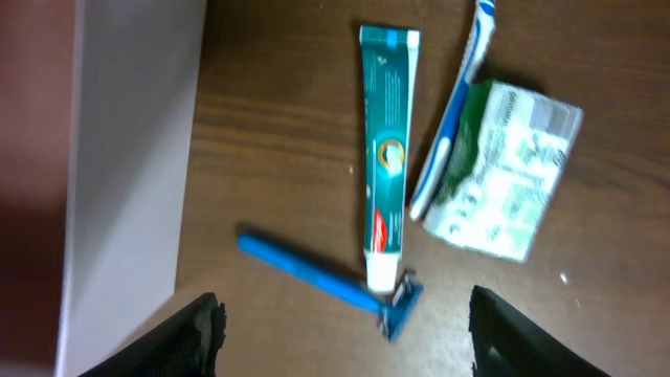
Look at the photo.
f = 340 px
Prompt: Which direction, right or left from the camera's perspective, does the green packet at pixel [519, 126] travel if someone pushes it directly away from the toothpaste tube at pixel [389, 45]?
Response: right

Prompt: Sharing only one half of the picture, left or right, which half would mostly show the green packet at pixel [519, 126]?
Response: right

